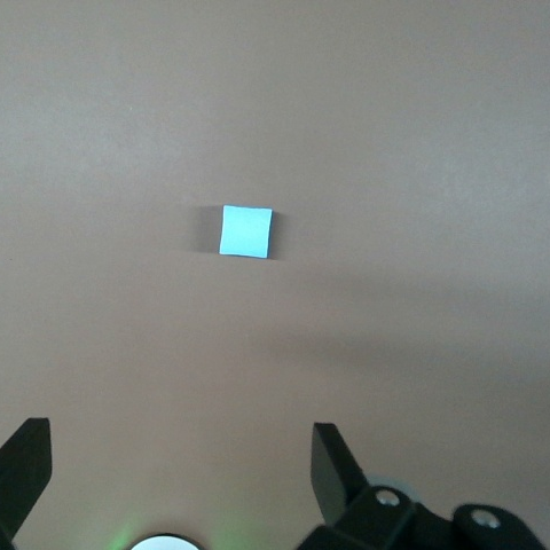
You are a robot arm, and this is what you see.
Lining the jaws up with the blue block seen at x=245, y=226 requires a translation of 0.054 metres right and 0.094 metres up.
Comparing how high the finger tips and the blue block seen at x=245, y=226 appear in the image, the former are lower.
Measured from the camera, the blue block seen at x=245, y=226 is 0.548 metres away.
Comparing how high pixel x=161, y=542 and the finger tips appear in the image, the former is lower.
